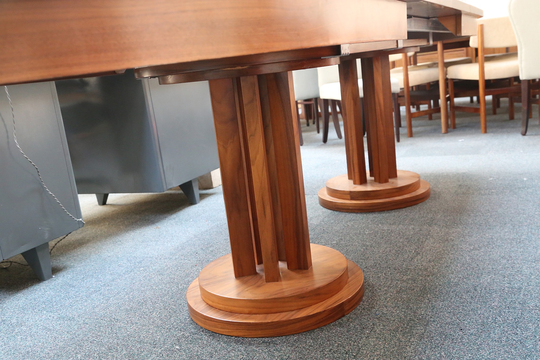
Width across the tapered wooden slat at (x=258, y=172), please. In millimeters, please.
49 millimeters.
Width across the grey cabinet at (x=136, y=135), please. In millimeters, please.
455 millimeters.
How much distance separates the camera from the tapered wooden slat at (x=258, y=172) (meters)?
1.711 meters.
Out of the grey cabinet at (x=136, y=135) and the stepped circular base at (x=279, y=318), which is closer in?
The stepped circular base.
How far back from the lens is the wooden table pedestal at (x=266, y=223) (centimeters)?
172.9 centimeters.
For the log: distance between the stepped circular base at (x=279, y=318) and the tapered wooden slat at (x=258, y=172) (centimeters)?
36.9 centimeters.
